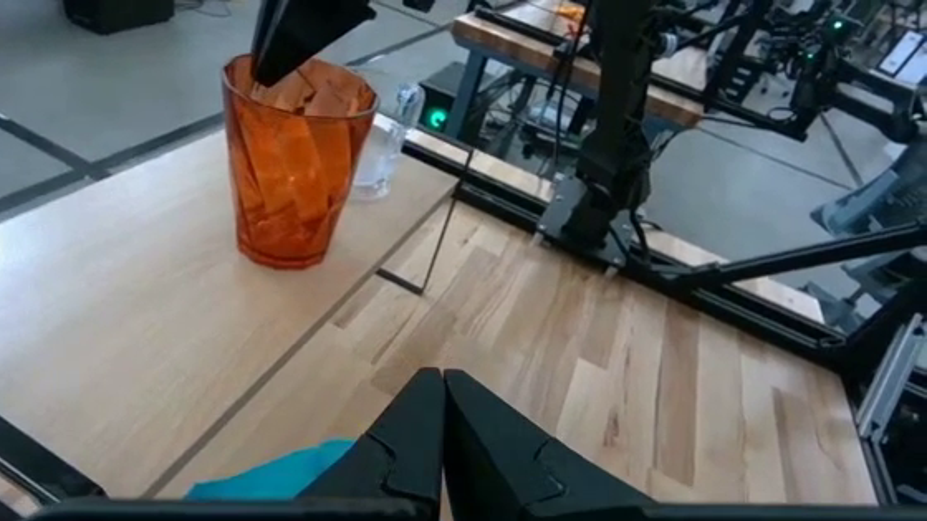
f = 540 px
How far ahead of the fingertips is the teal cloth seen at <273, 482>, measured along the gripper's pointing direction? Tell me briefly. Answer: 8.5 in or so.
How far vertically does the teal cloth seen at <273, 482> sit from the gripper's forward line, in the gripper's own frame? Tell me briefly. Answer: 7.6 in down in the tool frame.
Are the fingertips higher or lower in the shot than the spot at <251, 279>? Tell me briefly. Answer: The fingertips are lower in the shot.
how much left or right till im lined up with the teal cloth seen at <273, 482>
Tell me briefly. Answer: Around 4.0 in to the left.
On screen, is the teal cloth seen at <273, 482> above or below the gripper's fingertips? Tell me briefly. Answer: In the 2D image, the teal cloth seen at <273, 482> is below the gripper's fingertips.
